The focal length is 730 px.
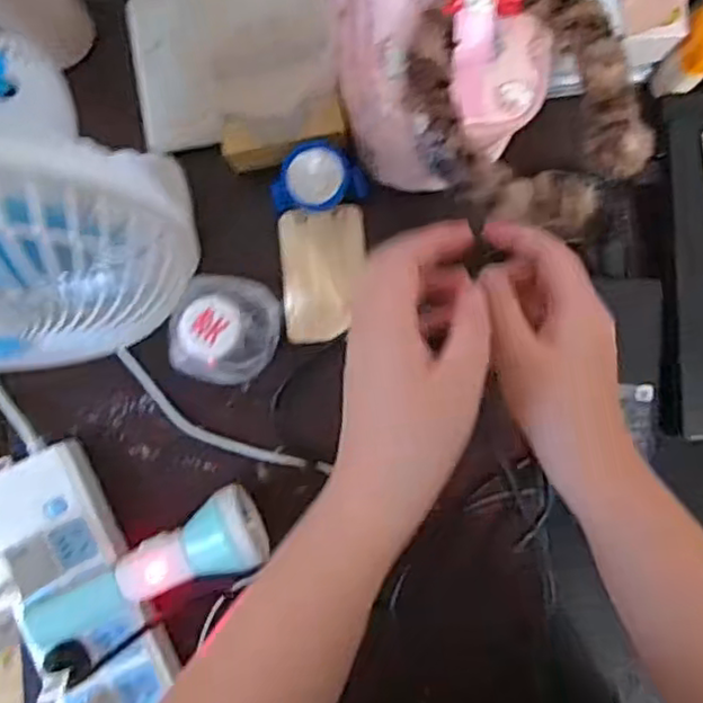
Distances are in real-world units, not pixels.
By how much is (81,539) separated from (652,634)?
41.3cm

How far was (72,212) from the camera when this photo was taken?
31.3 centimetres

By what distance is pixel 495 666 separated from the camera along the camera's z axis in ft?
1.853

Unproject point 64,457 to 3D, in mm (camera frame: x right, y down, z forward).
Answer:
(-230, 85, 575)

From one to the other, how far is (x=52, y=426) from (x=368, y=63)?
37.7 centimetres

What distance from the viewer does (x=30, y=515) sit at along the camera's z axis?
568mm

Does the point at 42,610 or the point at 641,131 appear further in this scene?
the point at 42,610

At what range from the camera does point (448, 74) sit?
17.49 inches

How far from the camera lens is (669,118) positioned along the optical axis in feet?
1.839

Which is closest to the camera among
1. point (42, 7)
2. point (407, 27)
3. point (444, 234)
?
point (444, 234)

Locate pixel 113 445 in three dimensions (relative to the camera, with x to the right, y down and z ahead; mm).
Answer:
(-197, 78, 594)

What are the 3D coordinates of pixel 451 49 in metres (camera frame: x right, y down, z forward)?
(0.059, -0.181, 0.437)

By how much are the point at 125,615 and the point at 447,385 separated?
14.47 inches

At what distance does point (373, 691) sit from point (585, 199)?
0.385 meters

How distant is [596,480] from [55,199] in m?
0.292

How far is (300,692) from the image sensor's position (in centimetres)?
32.0

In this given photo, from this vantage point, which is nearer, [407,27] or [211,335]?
[211,335]

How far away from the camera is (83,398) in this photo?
0.591m

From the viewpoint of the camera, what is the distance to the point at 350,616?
1.106 ft

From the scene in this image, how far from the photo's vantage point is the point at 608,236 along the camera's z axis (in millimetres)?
574

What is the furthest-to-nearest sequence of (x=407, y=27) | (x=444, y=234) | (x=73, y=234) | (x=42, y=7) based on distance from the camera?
1. (x=42, y=7)
2. (x=407, y=27)
3. (x=444, y=234)
4. (x=73, y=234)
